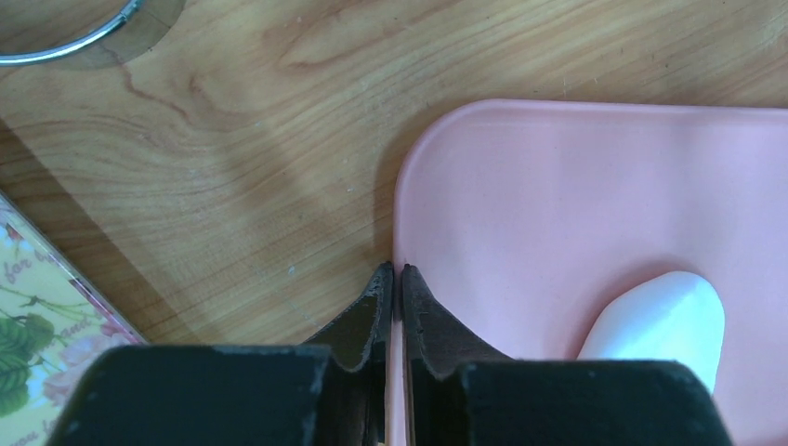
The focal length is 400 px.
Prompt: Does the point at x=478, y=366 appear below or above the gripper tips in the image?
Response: The point at x=478, y=366 appears below the gripper tips in the image.

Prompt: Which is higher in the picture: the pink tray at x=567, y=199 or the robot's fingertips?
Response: In the picture, the pink tray at x=567, y=199 appears higher than the robot's fingertips.

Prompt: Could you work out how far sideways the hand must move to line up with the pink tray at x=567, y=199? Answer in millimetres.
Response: The side-to-side move that centers the gripper on the pink tray at x=567, y=199 is 70 mm to the right.

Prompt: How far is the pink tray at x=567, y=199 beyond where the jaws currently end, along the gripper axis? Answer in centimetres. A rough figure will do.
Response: The pink tray at x=567, y=199 lies ahead of the gripper tips, along the gripper axis, by 3 cm.

